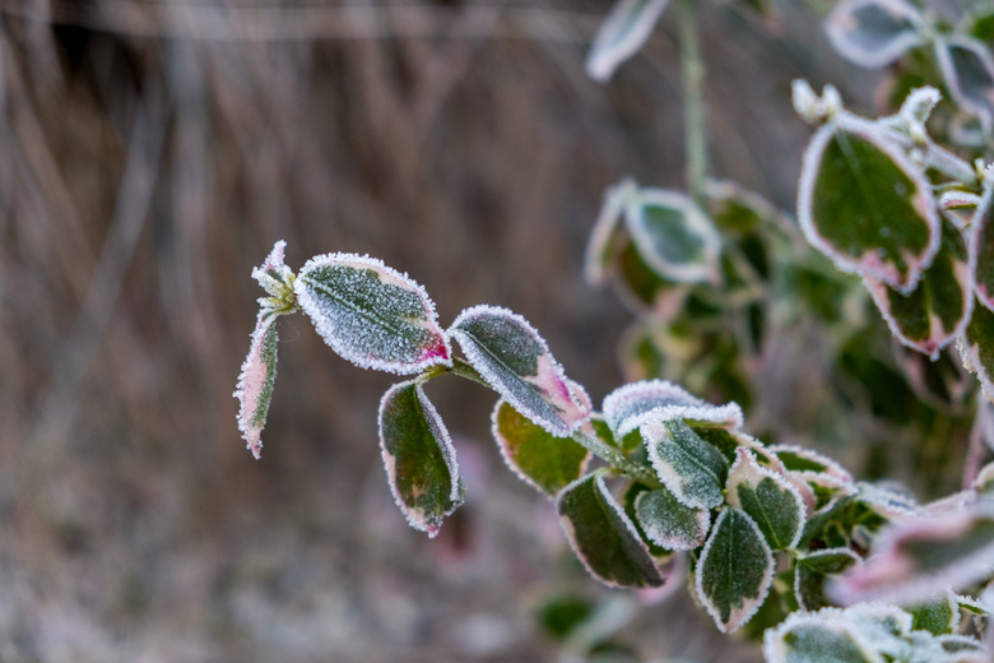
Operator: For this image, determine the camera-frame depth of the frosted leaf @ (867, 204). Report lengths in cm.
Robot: Approximately 24.8 centimetres
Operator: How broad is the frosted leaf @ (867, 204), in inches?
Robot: Approximately 1.0 inches
